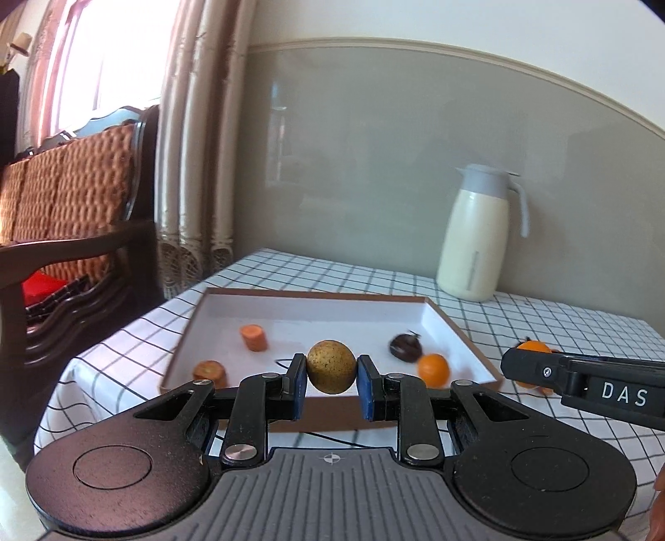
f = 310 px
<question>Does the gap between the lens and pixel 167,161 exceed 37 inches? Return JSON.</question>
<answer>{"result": false}</answer>
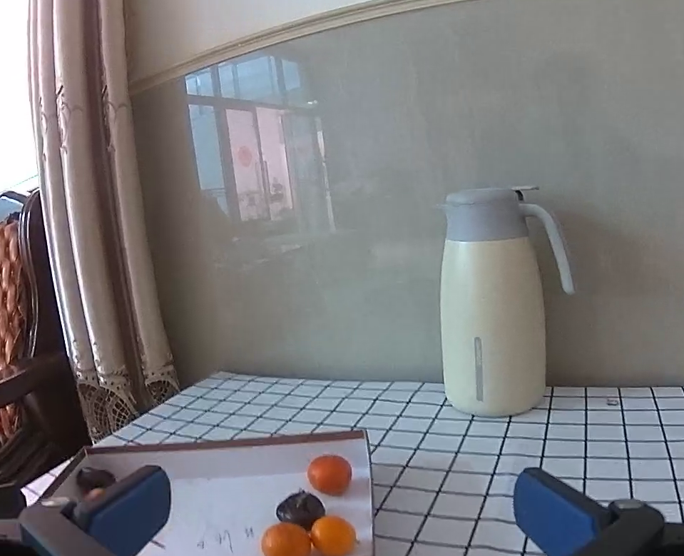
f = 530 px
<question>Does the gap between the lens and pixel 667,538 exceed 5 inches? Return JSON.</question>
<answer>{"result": false}</answer>
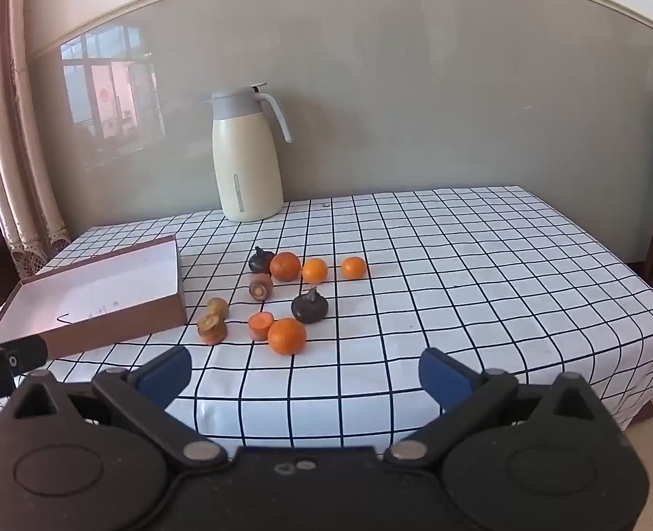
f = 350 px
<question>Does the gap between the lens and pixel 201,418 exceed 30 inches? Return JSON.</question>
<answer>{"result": false}</answer>
